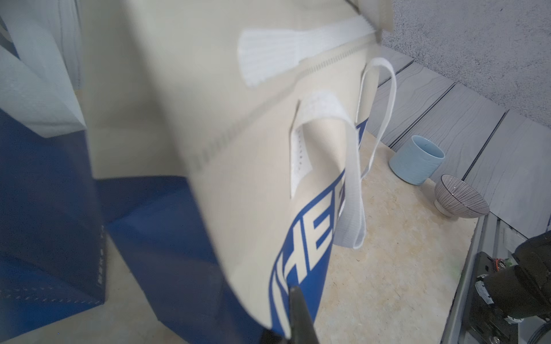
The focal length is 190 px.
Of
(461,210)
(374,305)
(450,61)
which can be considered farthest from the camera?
(450,61)

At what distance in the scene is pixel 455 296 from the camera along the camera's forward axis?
327mm

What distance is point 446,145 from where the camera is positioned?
560 millimetres

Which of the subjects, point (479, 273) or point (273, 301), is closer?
point (273, 301)

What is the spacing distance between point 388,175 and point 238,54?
0.543m

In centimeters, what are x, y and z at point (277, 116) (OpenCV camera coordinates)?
(-0.1, -1.8, 5.5)

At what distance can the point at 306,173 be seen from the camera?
0.259 feet

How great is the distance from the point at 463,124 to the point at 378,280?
0.503 meters

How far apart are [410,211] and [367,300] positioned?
0.254 m

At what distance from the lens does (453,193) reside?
468 millimetres

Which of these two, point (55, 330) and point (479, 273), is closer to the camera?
point (55, 330)

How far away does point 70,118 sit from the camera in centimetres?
15.2

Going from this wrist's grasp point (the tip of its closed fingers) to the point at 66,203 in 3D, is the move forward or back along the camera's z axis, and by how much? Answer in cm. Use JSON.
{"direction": "forward", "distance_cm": 7.3}

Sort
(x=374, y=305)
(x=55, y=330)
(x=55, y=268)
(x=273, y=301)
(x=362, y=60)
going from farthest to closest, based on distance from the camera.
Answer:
1. (x=374, y=305)
2. (x=55, y=330)
3. (x=55, y=268)
4. (x=362, y=60)
5. (x=273, y=301)

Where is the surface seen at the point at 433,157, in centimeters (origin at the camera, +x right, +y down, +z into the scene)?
(35.6, -5.5, 45.8)

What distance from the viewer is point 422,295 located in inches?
12.08

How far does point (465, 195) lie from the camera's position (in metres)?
0.467

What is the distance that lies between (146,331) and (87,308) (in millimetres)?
56

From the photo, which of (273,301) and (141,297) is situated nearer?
(273,301)

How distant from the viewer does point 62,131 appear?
152mm

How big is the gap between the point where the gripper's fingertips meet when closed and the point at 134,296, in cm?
19.0

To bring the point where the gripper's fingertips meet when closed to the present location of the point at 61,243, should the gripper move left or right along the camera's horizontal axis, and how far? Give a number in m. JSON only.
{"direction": "left", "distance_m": 0.172}

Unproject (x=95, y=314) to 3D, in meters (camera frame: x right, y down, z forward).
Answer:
(-0.174, 0.114, 0.179)

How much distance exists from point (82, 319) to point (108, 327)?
2.3 cm

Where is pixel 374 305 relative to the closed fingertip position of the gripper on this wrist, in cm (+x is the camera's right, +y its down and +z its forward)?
(12.8, 11.2, 17.6)

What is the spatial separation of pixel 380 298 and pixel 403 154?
35.8cm

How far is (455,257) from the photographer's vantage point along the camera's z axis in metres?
0.388
